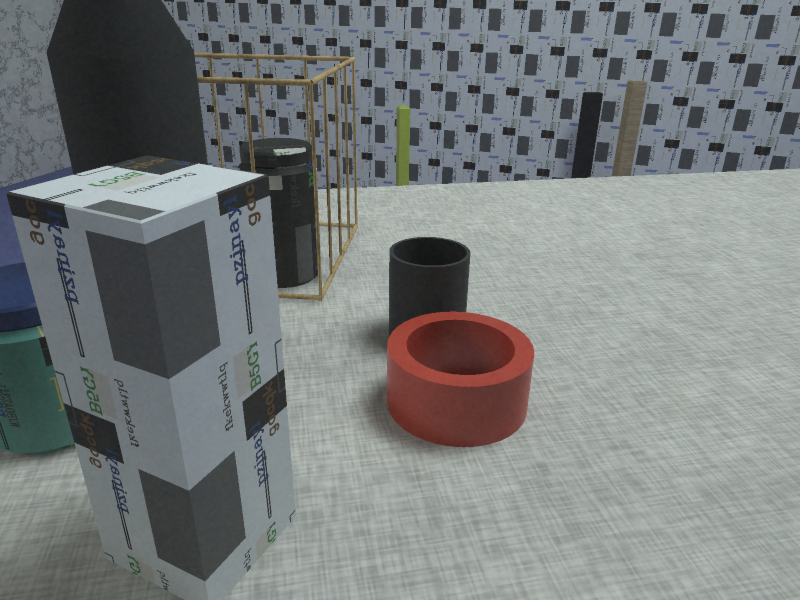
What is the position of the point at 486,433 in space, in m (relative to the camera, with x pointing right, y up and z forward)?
(0.057, -0.088, 0.410)

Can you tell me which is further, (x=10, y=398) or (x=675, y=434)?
(x=675, y=434)

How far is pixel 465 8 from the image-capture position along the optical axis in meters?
3.281

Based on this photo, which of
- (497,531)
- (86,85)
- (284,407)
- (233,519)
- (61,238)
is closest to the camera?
(61,238)

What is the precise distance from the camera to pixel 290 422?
1.419ft

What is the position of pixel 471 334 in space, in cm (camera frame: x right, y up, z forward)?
(5.4, -2.6, 47.4)

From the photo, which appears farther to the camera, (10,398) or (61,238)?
(10,398)

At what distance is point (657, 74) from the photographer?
3131 mm

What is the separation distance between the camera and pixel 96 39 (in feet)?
1.191

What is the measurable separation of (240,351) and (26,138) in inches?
177.57

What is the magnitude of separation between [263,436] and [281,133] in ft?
12.593

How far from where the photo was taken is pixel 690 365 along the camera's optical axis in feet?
1.664

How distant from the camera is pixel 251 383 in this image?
0.288 metres

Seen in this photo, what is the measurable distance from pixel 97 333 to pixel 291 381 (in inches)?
9.36

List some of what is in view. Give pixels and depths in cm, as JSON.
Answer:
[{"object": "mug", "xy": [425, 281], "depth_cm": 49.0}, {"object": "jar", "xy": [288, 204], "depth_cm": 58.6}]

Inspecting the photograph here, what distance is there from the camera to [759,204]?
0.905 metres

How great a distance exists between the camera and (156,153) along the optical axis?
1.297 ft

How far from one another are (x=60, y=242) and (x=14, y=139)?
4445 mm
